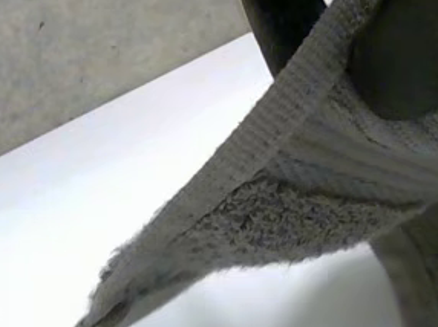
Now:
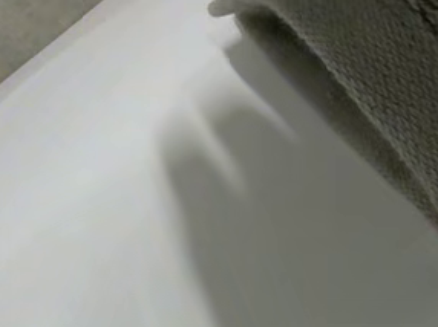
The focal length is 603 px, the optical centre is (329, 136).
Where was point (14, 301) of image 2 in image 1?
out of view
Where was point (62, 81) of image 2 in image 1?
out of view
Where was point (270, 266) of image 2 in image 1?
out of view
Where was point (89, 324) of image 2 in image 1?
out of view
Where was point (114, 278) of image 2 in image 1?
out of view
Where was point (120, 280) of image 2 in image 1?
out of view
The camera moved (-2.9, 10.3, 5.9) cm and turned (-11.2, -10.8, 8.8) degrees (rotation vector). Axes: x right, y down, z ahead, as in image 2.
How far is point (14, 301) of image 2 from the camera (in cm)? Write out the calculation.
Match in image 1: out of view, so can't triangulate
Depth by eye ≈ 23.0 cm
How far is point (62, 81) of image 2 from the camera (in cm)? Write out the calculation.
Match in image 1: out of view, so can't triangulate
Depth by eye ≈ 40.4 cm
